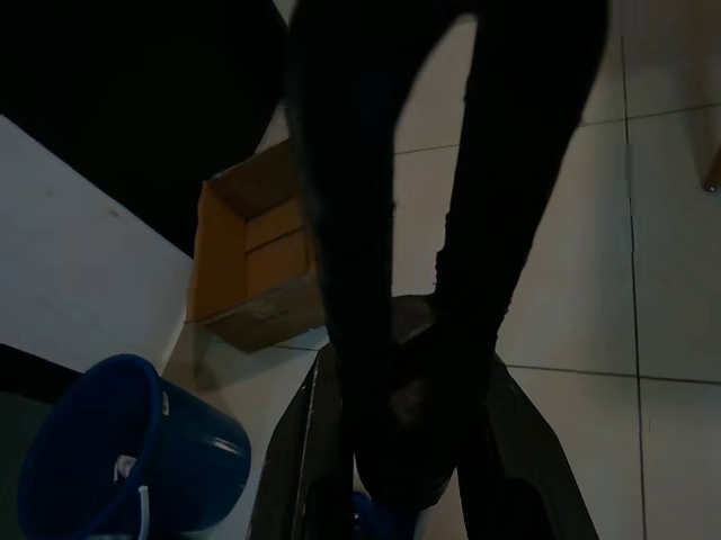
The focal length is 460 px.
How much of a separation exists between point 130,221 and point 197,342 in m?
0.332

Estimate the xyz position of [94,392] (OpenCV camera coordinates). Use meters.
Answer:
(-0.500, 0.235, 0.854)

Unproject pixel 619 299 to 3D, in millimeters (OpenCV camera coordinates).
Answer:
(453, 56, 790)

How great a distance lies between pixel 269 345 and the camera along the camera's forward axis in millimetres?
1042

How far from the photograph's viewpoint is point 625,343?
2.458 feet

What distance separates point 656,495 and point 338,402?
2.452 feet

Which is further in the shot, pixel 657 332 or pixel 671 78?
pixel 671 78

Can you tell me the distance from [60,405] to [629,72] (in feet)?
4.475

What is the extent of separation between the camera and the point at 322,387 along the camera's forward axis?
0.258 ft

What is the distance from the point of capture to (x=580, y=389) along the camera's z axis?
2.422 ft

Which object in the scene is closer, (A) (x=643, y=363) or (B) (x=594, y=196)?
(A) (x=643, y=363)

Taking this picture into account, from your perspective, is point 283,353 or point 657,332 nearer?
point 657,332

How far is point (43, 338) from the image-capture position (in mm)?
835

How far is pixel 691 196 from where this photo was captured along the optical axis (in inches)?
32.47

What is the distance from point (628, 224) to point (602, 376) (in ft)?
0.984

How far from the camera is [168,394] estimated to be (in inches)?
30.72

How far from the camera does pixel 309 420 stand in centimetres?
7.3

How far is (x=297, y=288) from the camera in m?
0.883

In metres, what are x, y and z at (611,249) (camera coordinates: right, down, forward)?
(0.466, -0.034, 0.837)

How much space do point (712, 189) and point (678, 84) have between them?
0.275m

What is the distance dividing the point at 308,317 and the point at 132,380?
0.354m
